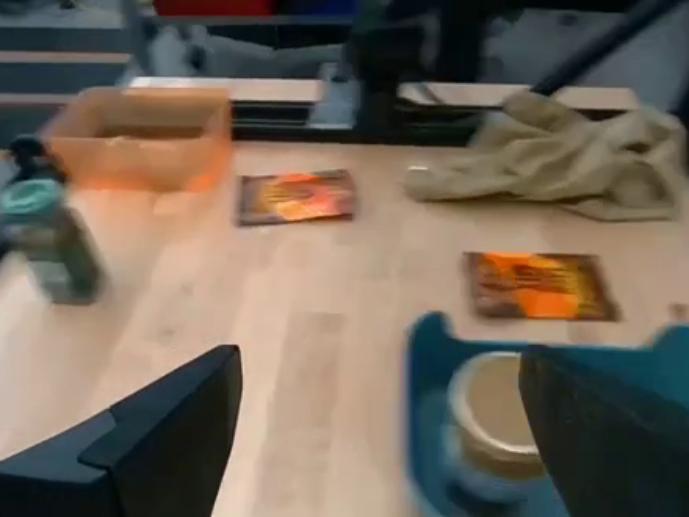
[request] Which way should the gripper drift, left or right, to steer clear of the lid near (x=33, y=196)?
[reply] right
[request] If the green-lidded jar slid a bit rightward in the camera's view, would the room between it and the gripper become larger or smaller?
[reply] smaller
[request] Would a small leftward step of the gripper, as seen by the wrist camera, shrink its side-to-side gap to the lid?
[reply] yes
